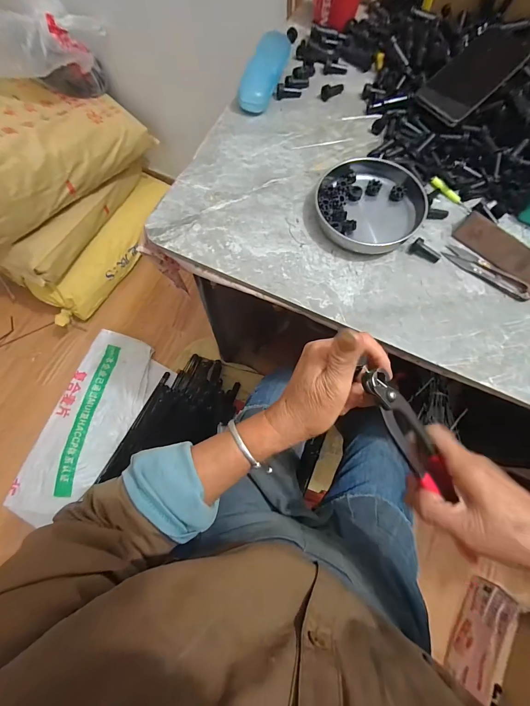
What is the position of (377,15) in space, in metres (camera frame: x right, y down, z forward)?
(0.206, -0.617, 0.567)

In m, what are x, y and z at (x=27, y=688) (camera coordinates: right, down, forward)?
(-0.090, 0.127, 0.117)

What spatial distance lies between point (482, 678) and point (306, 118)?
1.37 metres

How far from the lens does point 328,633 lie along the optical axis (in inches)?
9.30

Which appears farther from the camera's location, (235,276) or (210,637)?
(235,276)

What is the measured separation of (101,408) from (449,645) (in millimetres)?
1338

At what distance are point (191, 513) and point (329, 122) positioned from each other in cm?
56.1

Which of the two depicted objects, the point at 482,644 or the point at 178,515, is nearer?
the point at 178,515

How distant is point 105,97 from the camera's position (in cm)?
99.5

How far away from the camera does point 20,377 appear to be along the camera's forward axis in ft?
3.77

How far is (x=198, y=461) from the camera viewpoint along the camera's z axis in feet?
0.91

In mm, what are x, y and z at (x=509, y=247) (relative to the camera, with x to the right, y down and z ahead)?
(309, -134, 394)

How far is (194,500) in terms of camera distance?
0.27 m

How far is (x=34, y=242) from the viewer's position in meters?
0.90

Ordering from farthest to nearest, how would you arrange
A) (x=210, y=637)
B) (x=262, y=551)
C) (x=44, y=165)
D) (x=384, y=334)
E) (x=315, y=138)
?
(x=44, y=165) > (x=315, y=138) > (x=384, y=334) > (x=262, y=551) > (x=210, y=637)

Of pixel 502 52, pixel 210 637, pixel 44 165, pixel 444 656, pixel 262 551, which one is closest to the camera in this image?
pixel 210 637

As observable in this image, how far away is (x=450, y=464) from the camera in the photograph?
0.26 m

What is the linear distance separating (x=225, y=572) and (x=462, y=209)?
511 mm

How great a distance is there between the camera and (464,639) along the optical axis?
915 mm

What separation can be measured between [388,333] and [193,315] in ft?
3.15

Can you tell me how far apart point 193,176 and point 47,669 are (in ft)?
1.62

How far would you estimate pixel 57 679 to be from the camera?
0.404 feet
